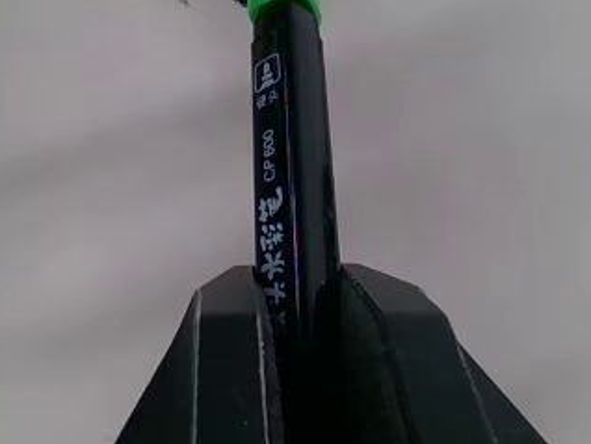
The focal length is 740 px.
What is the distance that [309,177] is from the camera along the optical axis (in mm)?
101

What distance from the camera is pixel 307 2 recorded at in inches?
4.39

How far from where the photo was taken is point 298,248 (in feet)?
0.31

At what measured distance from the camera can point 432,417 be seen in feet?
0.21

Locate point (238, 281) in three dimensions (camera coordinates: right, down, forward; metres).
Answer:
(-0.007, 0.007, 0.090)

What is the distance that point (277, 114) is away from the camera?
10.4 cm

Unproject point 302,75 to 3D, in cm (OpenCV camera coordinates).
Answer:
(0.1, -2.1, 10.7)

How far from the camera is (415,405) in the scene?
0.216 ft

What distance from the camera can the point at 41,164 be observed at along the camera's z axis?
0.20 metres

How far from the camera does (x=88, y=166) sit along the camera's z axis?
0.20m

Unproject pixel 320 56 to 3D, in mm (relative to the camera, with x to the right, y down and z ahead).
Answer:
(3, -25, 113)

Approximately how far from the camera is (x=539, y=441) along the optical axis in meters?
0.07
